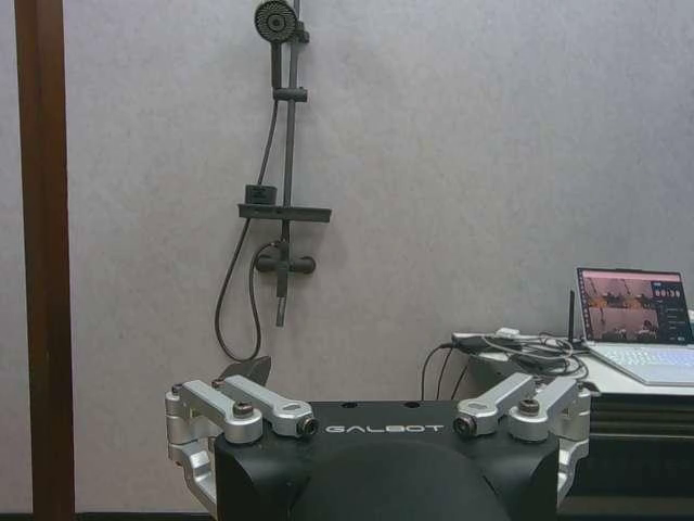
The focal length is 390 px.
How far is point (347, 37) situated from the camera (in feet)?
3.781

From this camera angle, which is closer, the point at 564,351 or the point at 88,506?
the point at 564,351

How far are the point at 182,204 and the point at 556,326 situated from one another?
1.243 m

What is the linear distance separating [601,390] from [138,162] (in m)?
1.324

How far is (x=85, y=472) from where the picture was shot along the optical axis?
1220 millimetres

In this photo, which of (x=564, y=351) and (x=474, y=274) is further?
(x=474, y=274)

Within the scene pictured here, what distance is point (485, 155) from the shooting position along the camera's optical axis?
121.2cm

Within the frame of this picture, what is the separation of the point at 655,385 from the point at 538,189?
0.625m

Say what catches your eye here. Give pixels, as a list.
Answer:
- post (43, 262)

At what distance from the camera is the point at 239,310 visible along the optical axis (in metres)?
1.217

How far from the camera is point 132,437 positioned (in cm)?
123.3

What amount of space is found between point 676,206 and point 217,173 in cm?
147.1

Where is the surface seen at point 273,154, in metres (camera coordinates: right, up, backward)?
(-0.194, 0.304, -1.179)

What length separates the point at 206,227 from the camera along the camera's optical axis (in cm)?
118.7

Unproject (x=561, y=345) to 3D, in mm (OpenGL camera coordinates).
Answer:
(624, -251, -1094)

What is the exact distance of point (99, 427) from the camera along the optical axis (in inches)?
48.10

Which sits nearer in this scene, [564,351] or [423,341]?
[564,351]

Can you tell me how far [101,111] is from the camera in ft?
3.717
